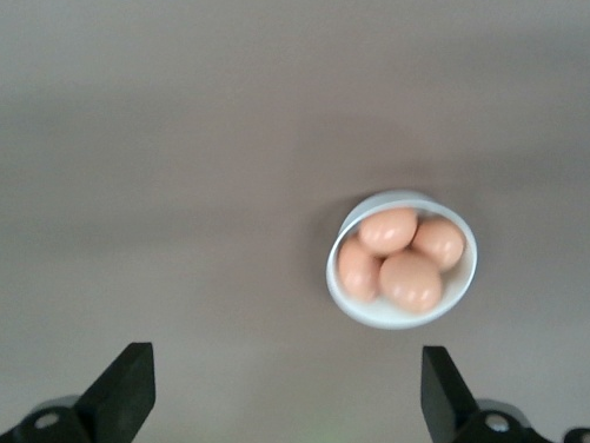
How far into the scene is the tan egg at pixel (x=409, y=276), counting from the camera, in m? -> From the lens, the tan egg at pixel (x=409, y=276) is about 0.344 m away.
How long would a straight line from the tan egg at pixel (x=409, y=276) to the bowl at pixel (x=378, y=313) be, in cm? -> A string stretched from the tan egg at pixel (x=409, y=276) to the bowl at pixel (x=378, y=313) would measure 6.5 cm.
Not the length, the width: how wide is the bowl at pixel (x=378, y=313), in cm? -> Side to side, the width of the bowl at pixel (x=378, y=313) is about 11.6 cm.
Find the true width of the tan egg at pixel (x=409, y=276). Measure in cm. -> The physical width of the tan egg at pixel (x=409, y=276) comes out to 4.9 cm.
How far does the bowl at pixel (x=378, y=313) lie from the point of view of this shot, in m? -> Measured from the camera, the bowl at pixel (x=378, y=313) is 0.391 m away.
